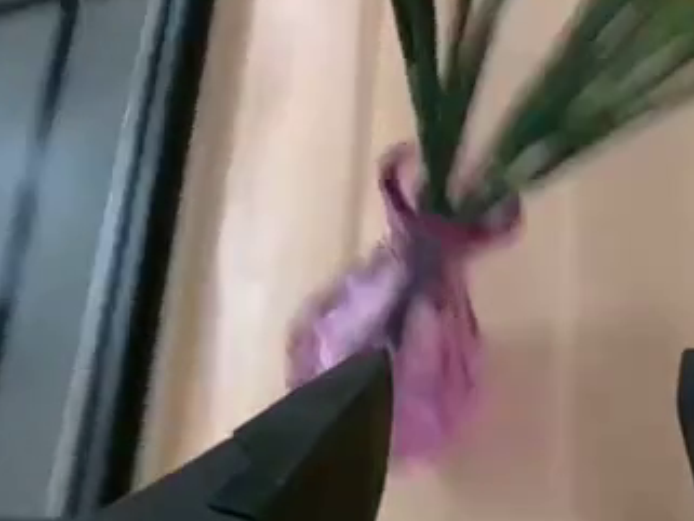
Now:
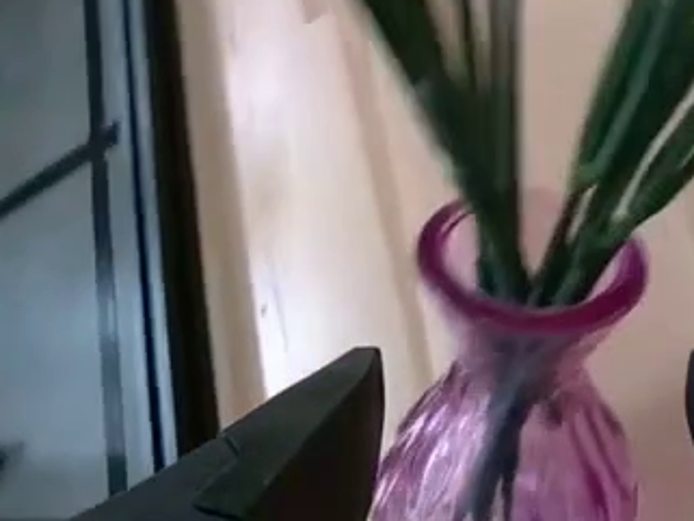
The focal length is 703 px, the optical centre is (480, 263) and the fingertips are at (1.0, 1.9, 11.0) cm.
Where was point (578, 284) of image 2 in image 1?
[479, 207]
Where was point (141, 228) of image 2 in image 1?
[147, 104]
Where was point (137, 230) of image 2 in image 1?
[141, 104]
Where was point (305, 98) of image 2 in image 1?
[318, 31]
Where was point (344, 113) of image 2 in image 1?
[346, 58]
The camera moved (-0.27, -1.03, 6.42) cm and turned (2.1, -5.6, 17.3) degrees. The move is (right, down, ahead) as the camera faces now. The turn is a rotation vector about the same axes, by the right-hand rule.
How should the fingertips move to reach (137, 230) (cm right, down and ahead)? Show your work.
Same point in image 1: (141, 104)
Lens distortion: small
With the camera's turn undone = (141, 104) rotated by (-2.1, 5.6, -17.3) degrees = (197, 229)
Parallax in x = 197 - 137 = 60 px
Pixels from centre = 197 - 480 = -283 px
Depth = (focal length * move right - pixels from centre * move ahead) / parallax = (703 * (-0.27) - (-283) * 6.42) / 60 = (-189.81 - (-1816.86)) / 60 = 1627.05 / 60 = 27.1 cm
Right of the camera = (x - centre x) * depth / focal length = (137 - 480) * 27.1 / 703 = -13.2 cm
Down from the camera = (y - centre y) * depth / focal length = (230 - 263) * 27.1 / 703 = -1.3 cm
Offset = (right, down, depth) - fingertips = (-13.2, -1.3, 27.1) - (1.0, 1.9, 11.0) = (-14.2, -3.2, 16.1) cm
Between the fingers? no
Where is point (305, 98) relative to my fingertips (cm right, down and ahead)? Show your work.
Same point in image 1: (318, 31)
Lens distortion: small
With the camera's turn undone = (318, 31) rotated by (-2.1, 5.6, -17.3) degrees = (334, 110)
Parallax in x = 334 - 305 = 29 px
Pixels from centre = 334 - 480 = -146 px
Depth = (focal length * move right - pixels from centre * move ahead) / parallax = (703 * (-0.27) - (-146) * 6.42) / 29 = (-189.81 - (-937.32)) / 29 = 747.51 / 29 = 25.8 cm
Right of the camera = (x - centre x) * depth / focal length = (305 - 480) * 25.8 / 703 = -6.4 cm
Down from the camera = (y - centre y) * depth / focal length = (98 - 263) * 25.8 / 703 = -6.1 cm
Offset = (right, down, depth) - fingertips = (-6.4, -6.1, 25.8) - (1.0, 1.9, 11.0) = (-7.4, -8.0, 14.8) cm
Between the fingers? no
